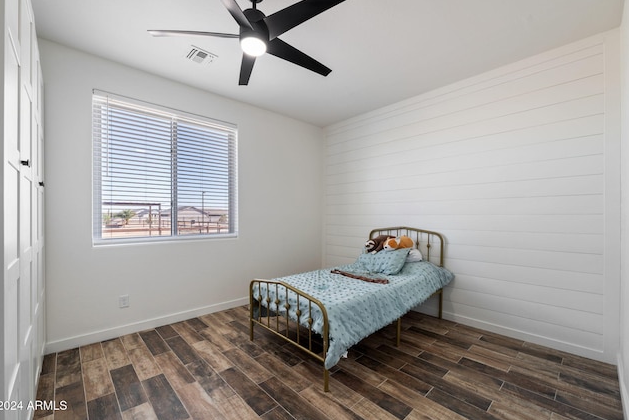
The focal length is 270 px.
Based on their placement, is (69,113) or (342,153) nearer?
(69,113)

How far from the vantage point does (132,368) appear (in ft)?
7.18

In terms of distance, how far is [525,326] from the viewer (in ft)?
8.74

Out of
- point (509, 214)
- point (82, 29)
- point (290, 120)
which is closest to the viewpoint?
point (82, 29)

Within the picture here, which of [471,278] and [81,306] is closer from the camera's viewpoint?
[81,306]

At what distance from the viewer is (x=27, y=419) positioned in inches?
58.2

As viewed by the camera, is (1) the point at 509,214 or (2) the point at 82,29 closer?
(2) the point at 82,29

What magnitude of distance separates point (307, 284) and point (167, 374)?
130 cm

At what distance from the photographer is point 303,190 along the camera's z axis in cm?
441

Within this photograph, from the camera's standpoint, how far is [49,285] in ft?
7.80

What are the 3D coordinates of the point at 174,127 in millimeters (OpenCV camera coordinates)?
(-1622, -956, 3187)

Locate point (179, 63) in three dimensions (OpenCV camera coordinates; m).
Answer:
(-1.35, -1.46, 2.75)

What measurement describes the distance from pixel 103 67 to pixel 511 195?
421 cm

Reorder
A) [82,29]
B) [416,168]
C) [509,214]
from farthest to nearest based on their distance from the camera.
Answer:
[416,168]
[509,214]
[82,29]

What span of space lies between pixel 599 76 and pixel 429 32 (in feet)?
4.95

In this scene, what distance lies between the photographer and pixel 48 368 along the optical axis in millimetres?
2152

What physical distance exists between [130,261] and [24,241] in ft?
5.18

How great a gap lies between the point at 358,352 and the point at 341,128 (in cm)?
325

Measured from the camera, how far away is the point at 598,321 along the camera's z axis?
90.8 inches

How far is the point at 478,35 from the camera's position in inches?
91.5

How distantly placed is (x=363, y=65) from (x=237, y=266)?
281 cm

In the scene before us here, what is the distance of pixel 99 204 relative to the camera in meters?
2.68

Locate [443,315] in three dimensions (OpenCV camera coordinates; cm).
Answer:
(153, 125, 324)
